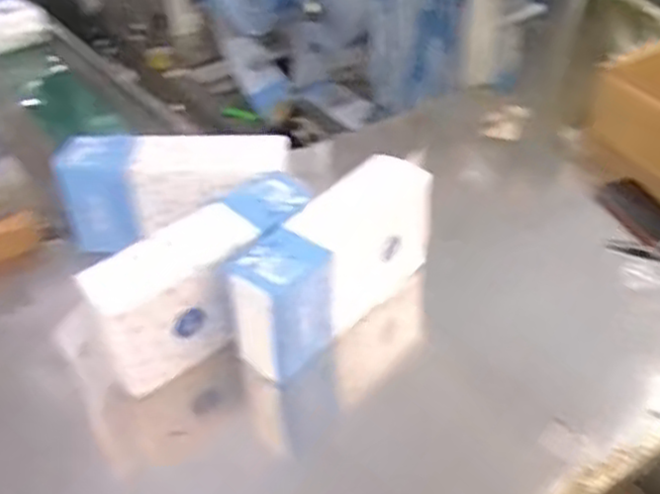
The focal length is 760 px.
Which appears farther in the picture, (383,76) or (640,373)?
(383,76)

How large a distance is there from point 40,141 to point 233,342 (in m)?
0.725

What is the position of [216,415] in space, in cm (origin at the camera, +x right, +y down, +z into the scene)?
(-15.7, 23.2, 103.9)

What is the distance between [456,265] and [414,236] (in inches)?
5.47

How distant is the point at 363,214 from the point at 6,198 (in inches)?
33.12

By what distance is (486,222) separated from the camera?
4.010ft

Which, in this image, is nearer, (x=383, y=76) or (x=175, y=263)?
(x=175, y=263)

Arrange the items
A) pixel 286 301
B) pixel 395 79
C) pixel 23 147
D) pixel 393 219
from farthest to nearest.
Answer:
pixel 395 79 → pixel 23 147 → pixel 393 219 → pixel 286 301

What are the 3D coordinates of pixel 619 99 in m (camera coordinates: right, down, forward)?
(0.461, -0.234, 1.207)

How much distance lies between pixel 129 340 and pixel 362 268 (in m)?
0.324

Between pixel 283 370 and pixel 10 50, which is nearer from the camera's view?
pixel 283 370

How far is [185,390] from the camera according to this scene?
3.292ft

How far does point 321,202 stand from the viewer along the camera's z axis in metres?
0.988

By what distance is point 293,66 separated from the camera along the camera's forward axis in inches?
106.56

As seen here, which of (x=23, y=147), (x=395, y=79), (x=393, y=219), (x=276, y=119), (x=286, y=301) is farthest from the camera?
(x=276, y=119)

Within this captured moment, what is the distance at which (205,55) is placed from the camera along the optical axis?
2863 millimetres

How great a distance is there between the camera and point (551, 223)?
124.5 cm

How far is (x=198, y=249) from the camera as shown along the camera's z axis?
92.4 centimetres

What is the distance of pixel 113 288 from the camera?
2.853 ft

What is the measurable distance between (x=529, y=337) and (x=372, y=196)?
0.337 meters

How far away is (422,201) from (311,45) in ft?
5.625

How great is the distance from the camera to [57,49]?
2291mm

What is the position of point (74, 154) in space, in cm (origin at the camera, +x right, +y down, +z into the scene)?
(-36.8, -13.2, 109.5)
